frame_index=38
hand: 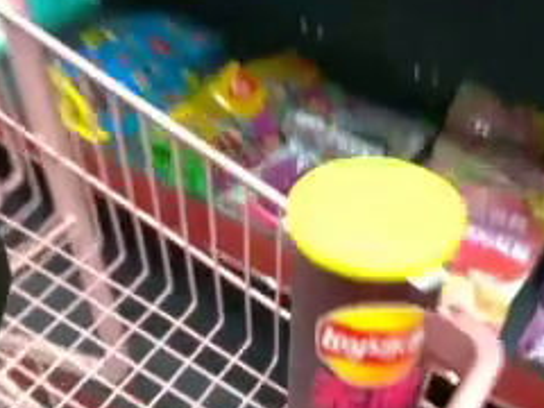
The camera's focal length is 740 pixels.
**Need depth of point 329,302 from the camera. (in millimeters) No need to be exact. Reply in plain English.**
Approximately 294 mm.

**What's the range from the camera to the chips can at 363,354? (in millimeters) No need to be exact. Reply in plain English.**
305 mm or so.

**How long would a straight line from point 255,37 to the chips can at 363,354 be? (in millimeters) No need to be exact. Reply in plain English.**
Best guess: 662 mm.

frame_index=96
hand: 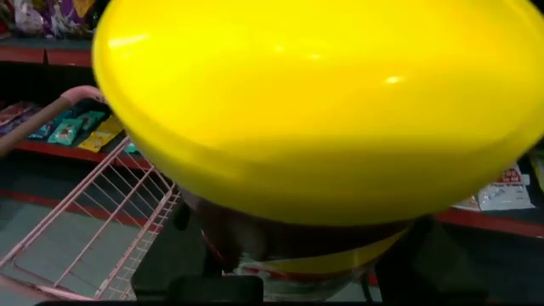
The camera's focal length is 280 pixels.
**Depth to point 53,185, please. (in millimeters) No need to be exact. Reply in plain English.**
It's roughly 1473 mm from the lens.

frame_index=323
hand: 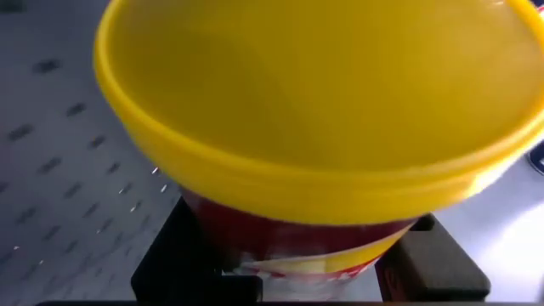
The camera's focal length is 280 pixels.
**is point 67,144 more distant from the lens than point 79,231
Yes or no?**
No

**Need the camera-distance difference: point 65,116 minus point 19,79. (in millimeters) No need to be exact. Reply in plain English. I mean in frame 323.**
About 24 mm.

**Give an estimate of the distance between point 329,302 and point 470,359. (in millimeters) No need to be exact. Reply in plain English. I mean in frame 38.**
114 mm or so.

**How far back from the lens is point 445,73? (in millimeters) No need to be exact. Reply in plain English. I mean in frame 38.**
831 mm from the camera.

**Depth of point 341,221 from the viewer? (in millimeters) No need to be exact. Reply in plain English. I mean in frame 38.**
Maybe 294 mm.

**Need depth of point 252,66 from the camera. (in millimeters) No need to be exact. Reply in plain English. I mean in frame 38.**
I'd say 867 mm.

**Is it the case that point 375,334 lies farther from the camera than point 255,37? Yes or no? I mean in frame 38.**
No

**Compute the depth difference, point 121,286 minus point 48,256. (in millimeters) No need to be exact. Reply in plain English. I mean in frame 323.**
Roughly 72 mm farther from the camera.

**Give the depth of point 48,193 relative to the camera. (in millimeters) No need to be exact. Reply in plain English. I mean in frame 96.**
Maybe 1452 mm.

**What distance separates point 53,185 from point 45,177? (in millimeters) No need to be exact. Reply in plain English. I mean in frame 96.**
About 96 mm.

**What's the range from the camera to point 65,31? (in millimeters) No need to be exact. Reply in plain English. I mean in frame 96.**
Point 65,31 sits about 785 mm away.

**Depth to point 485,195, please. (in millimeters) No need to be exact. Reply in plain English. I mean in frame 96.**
Roughly 788 mm from the viewpoint.

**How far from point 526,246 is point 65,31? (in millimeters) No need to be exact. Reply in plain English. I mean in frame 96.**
Somewhere around 1794 mm.

